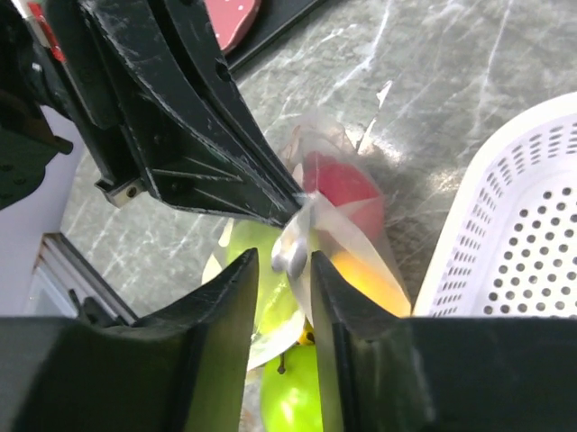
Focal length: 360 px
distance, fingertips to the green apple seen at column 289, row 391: 11.9cm.
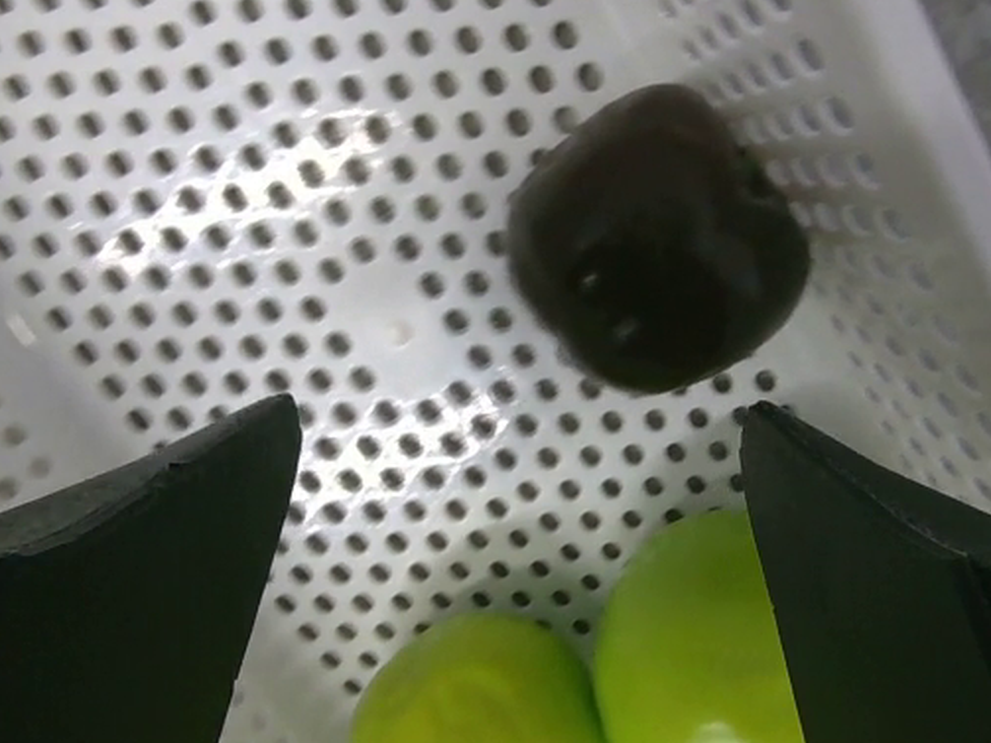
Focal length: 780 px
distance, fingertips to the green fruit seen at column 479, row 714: 8.6cm.
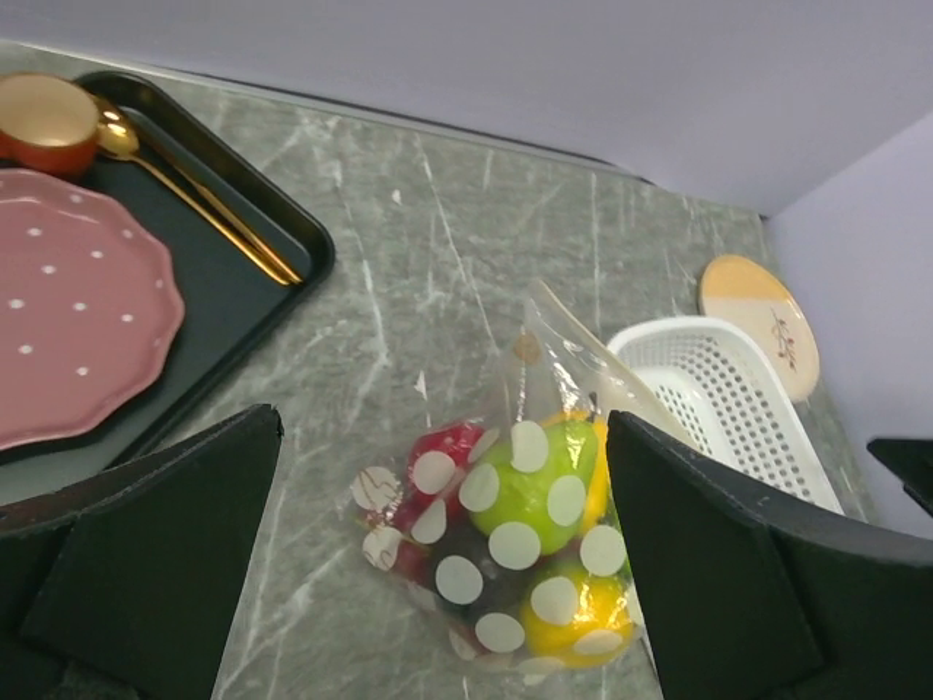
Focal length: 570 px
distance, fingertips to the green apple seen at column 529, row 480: 19.3cm.
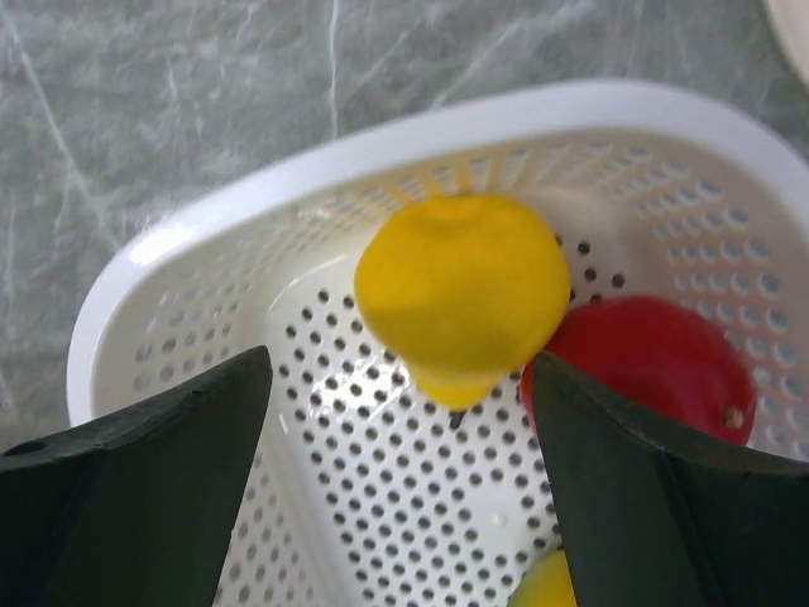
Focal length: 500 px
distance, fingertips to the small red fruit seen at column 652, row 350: 8.2cm.
